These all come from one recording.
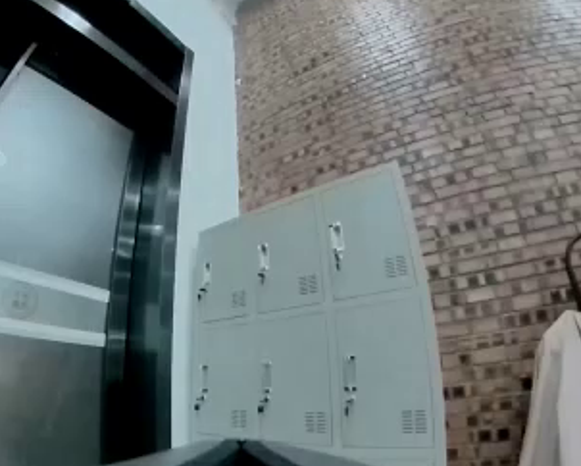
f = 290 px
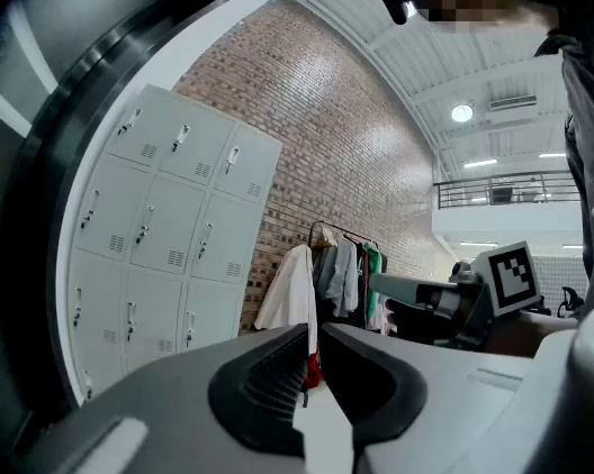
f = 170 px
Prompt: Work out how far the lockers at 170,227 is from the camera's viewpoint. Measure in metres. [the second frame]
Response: 0.704 m

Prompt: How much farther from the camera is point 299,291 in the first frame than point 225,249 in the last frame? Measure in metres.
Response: 0.131 m

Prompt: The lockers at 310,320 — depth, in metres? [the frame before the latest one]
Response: 0.912 m

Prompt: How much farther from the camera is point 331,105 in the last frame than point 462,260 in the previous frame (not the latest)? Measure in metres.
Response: 0.648 m

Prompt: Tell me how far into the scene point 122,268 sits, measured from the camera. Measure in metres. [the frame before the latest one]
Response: 1.135 m

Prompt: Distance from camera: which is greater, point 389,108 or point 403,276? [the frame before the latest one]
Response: Point 389,108

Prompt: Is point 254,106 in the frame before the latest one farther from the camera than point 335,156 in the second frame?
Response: Yes

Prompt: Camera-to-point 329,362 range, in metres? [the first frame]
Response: 0.829 m

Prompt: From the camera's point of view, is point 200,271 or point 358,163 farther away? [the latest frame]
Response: Point 358,163

